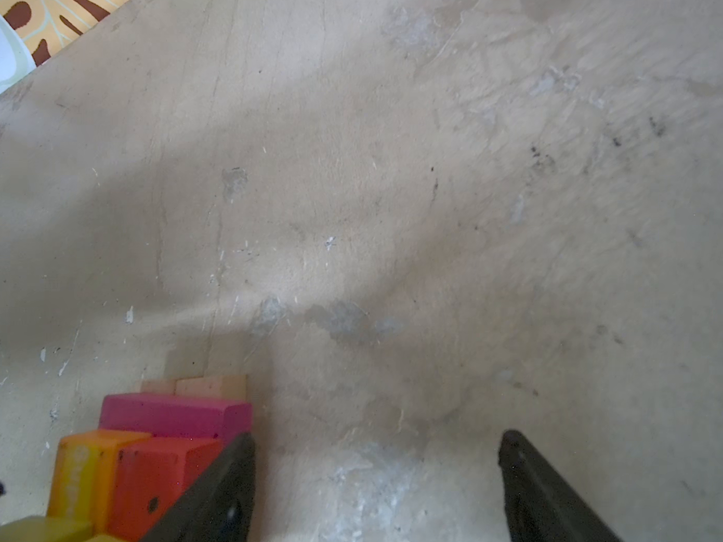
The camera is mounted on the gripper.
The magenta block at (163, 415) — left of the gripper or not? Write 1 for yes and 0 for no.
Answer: 1
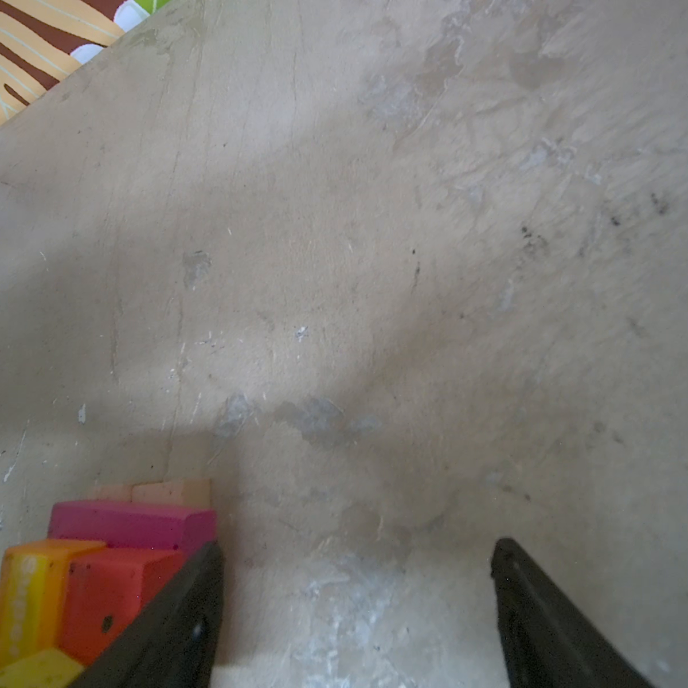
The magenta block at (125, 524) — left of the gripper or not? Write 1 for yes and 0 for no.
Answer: 1
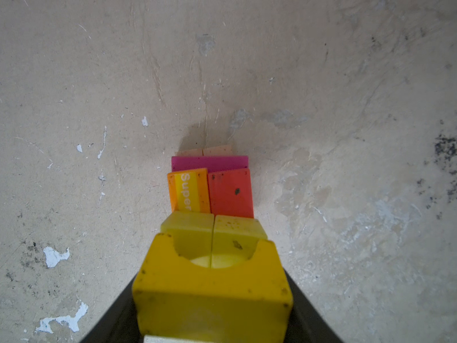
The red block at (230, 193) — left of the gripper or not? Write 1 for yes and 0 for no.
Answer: 0
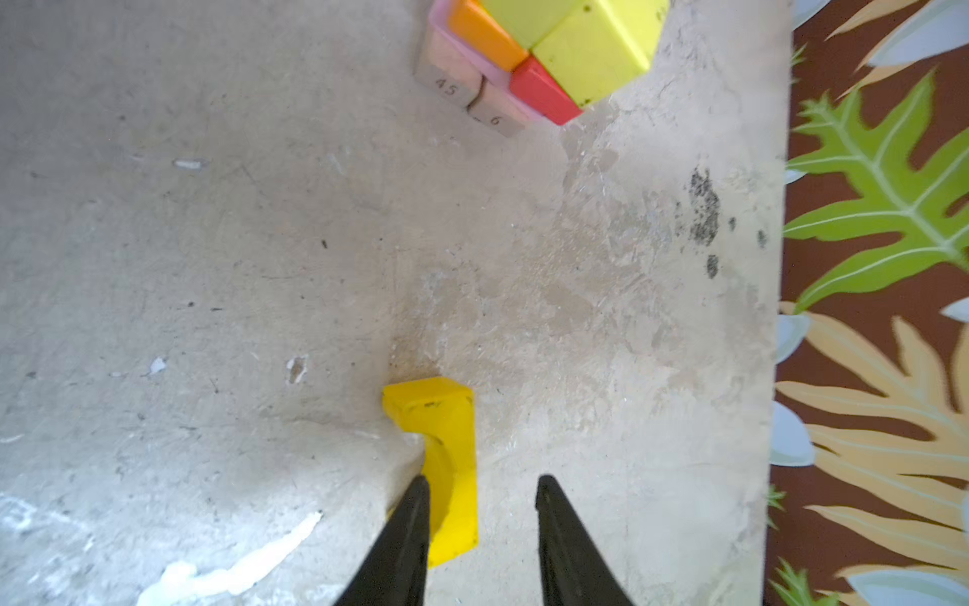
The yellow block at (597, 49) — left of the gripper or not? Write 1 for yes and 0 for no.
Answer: 0
